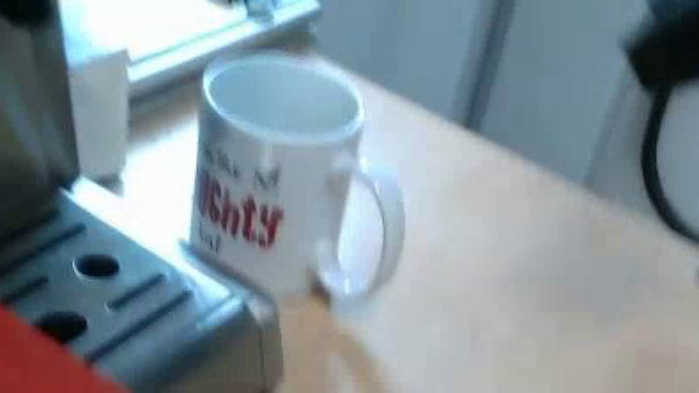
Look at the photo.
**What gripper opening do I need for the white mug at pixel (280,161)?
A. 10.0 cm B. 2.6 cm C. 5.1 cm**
A

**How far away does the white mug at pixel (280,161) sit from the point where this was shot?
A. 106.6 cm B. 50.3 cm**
B

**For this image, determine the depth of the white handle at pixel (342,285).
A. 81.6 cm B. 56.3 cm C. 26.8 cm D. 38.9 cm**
B

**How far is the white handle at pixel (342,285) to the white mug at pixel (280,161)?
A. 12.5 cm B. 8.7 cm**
B

